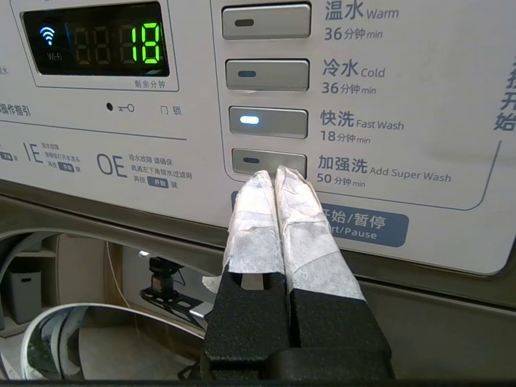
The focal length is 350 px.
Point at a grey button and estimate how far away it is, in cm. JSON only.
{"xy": [273, 76], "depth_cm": 11.9}
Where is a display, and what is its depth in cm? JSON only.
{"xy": [94, 41], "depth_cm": 14.5}
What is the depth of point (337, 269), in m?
0.08
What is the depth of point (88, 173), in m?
0.18
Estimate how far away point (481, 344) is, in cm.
13.7
